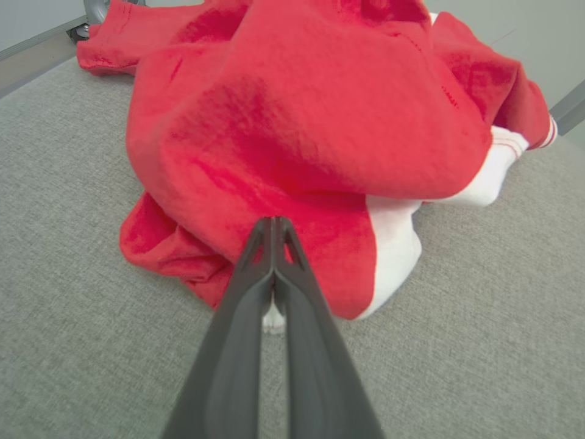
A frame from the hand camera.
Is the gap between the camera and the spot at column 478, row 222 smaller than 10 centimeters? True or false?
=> false
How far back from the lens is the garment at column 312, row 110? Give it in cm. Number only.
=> 10.0
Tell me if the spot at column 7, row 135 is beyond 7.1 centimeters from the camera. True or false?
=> true
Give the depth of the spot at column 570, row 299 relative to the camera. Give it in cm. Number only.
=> 18.9
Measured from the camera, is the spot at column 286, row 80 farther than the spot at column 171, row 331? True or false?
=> false
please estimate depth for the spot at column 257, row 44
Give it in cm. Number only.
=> 9.3
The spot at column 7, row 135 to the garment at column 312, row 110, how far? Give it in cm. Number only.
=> 16.6
